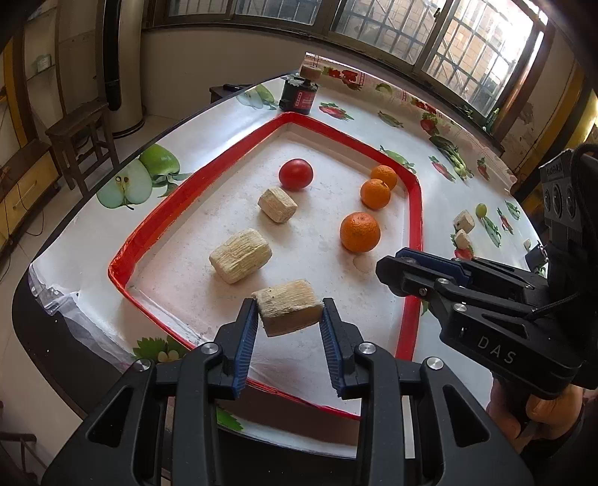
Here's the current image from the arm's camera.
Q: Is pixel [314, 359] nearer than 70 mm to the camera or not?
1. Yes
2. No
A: 2.
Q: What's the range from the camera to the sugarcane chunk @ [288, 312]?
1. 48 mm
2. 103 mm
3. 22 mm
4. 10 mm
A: 2.
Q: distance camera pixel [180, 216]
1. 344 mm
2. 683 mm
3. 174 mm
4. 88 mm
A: 3.
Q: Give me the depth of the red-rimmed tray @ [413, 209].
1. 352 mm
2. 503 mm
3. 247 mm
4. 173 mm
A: 3.
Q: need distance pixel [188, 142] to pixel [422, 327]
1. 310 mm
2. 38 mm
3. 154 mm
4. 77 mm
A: 1.
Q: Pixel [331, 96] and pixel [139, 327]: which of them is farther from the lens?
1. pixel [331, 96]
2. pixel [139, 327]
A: 1.
